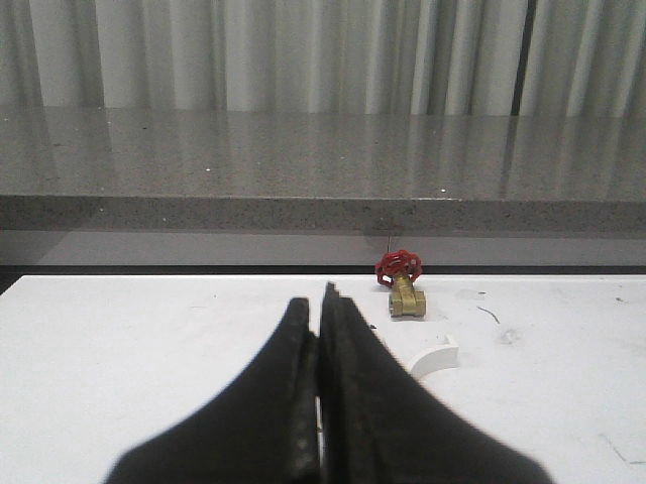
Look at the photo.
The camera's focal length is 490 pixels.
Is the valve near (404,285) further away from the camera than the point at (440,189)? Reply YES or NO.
NO

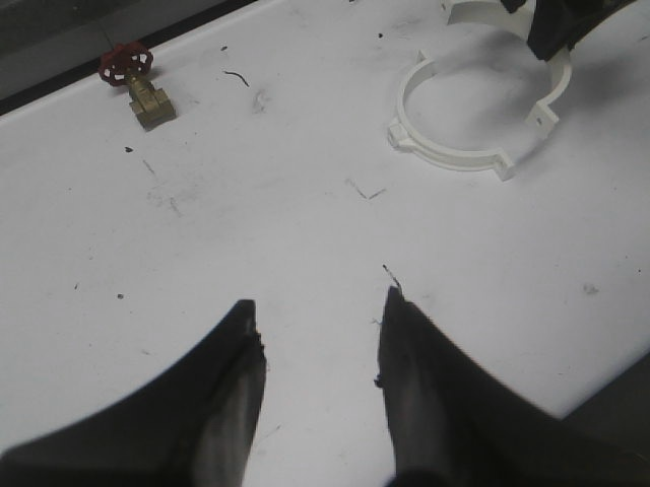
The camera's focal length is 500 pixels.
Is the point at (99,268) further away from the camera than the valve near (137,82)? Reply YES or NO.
NO

